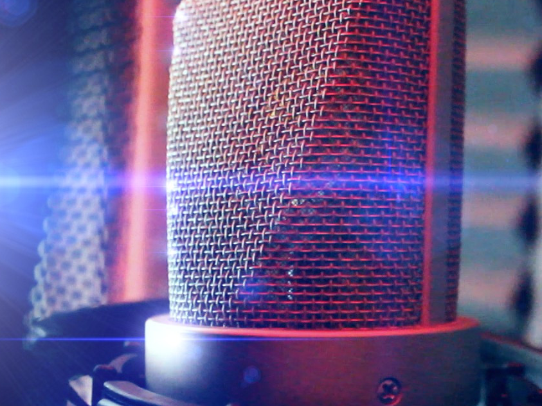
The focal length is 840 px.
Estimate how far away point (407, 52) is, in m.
0.134
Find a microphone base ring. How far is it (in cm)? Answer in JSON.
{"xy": [319, 370], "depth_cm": 12.5}
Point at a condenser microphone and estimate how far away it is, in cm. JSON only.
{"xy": [319, 196], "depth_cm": 13.1}
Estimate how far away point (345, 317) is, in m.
0.132
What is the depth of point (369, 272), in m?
0.133
